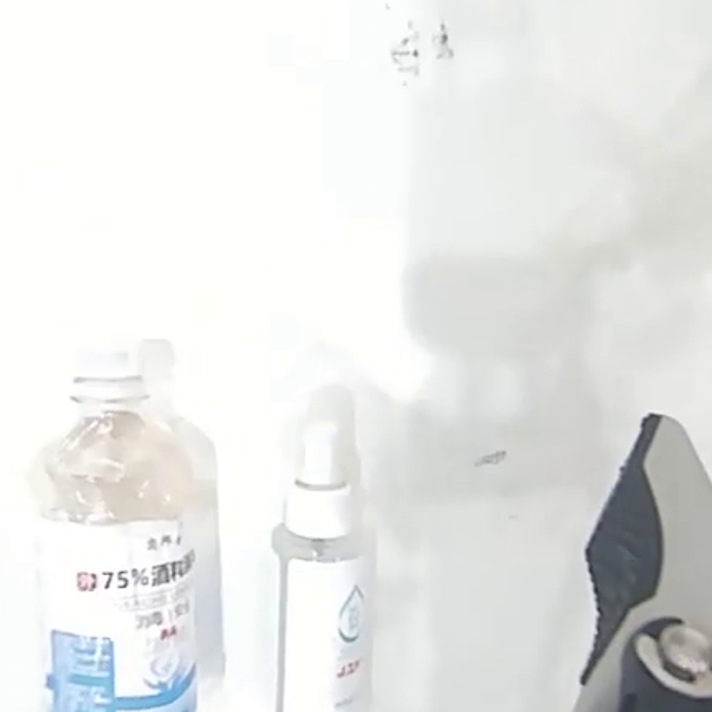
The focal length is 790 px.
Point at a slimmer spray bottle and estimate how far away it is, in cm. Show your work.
Location: (322, 597)
Opposite edges: (278, 576), (372, 576)
Span in the image = 372 - 278 = 94 px
True span: about 3.8 cm
Depth = focal length * true span / span in the image = 790 * 3.8 / 94 = 31.9 cm
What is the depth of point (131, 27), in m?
0.318
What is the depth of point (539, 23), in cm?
29.8
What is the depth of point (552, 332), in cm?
31.7
